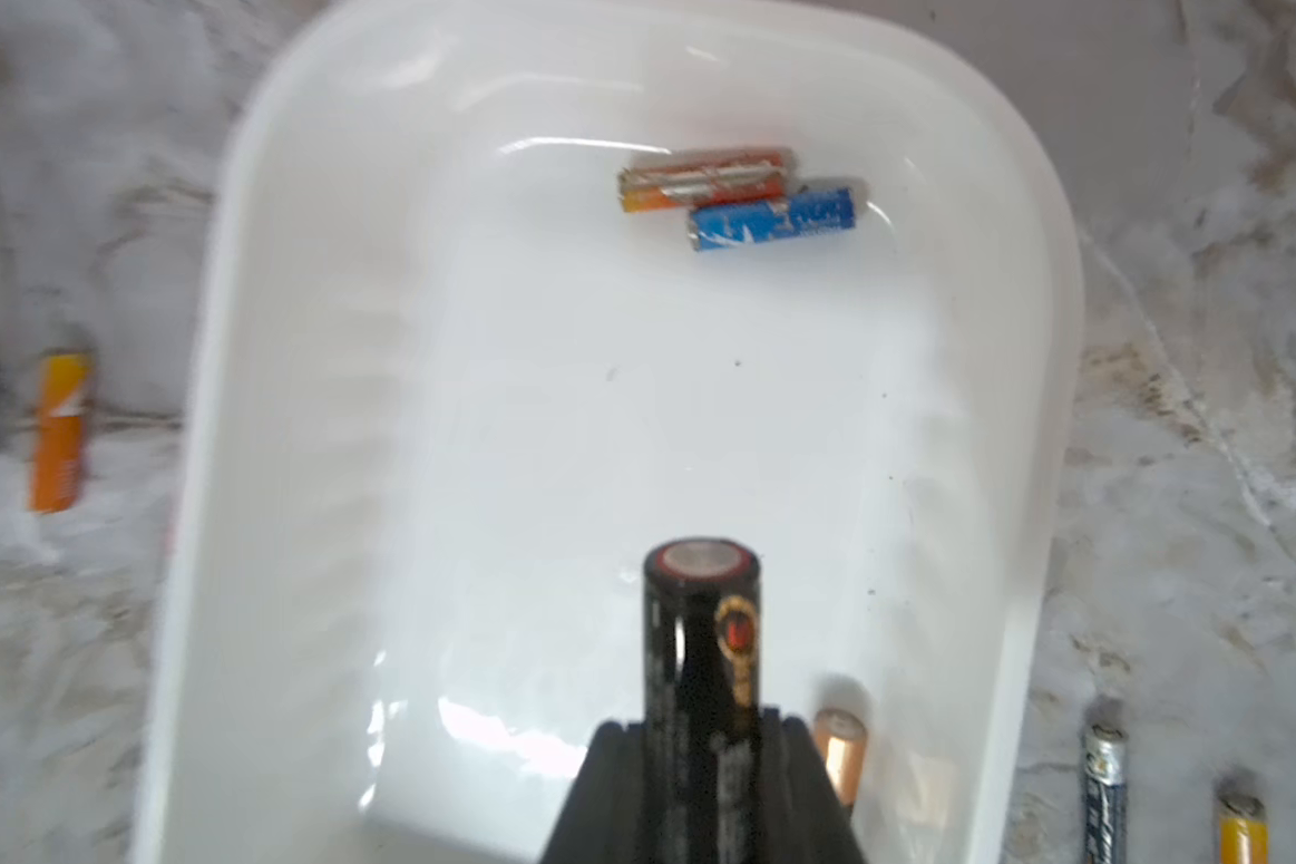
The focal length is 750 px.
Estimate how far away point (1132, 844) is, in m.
0.197
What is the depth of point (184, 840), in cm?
15.6
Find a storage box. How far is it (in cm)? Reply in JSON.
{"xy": [552, 432], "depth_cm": 20.5}
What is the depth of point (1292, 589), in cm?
19.2
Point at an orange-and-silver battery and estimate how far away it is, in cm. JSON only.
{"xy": [709, 176], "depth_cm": 19.5}
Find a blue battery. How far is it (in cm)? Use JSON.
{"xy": [775, 216], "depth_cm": 19.1}
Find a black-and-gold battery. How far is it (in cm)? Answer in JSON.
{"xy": [698, 676], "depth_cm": 8.0}
